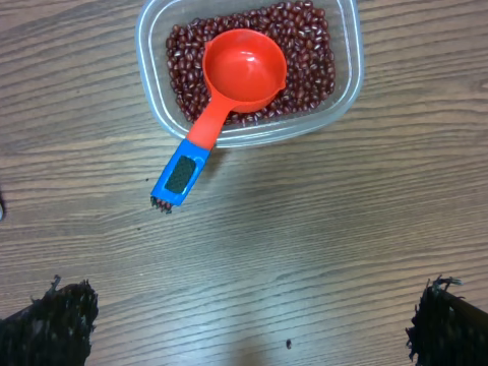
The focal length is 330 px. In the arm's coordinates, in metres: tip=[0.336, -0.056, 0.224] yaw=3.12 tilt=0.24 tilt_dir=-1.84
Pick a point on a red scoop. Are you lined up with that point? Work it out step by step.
Red scoop: at (241, 70)
Going straight down, the gripper lands at: (246, 171)
Gap right in the picture: about -0.004 m
Gap up in the picture: about 0.089 m
Picture right, in the arm's axes = (cos(yaw), sin(yaw)) = (cos(3.12), sin(3.12)) = (-1.000, 0.022)
Picture up, in the arm's axes = (-sin(yaw), cos(yaw)) = (-0.022, -1.000)
Move = gap right * picture right + gap up * picture up = -0.004 * (-1.000, 0.022) + 0.089 * (-0.022, -1.000) = (0.002, -0.089) m
Goal = tip + move = (0.336, -0.056) + (0.002, -0.089) = (0.338, -0.145) m
Distance to move = sqrt(0.002^2 + (-0.089)^2) = 0.089 m
Lined up (within 0.02 m)? 0.089 >= 0.02, so no
